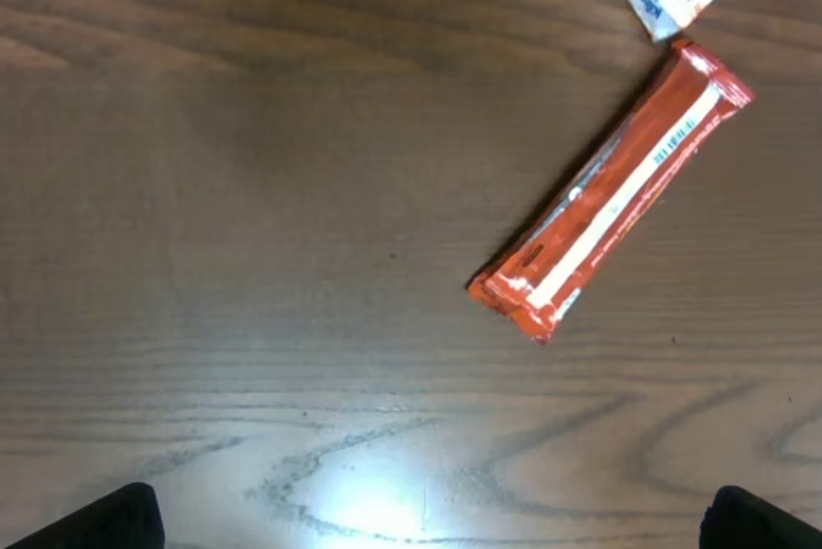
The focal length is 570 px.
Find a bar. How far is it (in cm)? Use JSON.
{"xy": [609, 193], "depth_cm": 29.4}
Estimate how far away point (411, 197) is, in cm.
29.4
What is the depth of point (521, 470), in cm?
32.6
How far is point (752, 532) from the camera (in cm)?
8.1
